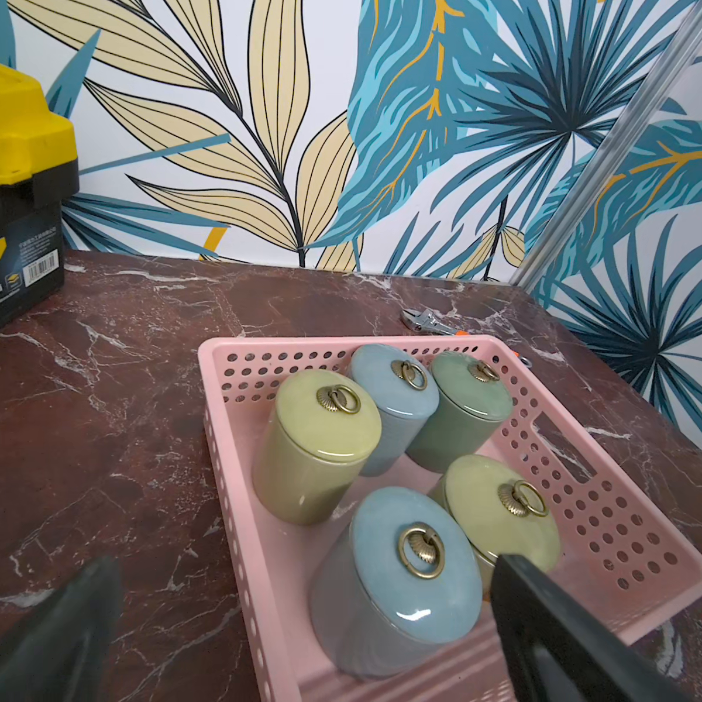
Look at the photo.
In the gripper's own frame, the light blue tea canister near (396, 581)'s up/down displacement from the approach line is 0.103 m down.
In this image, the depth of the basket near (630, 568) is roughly 0.328 m.
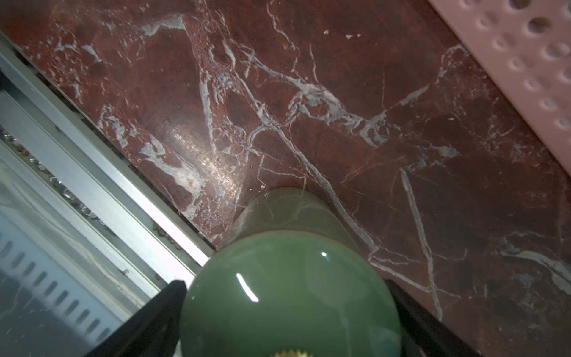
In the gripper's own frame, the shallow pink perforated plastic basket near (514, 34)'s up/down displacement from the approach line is 0.103 m up.
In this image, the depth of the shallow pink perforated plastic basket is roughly 0.103 m.
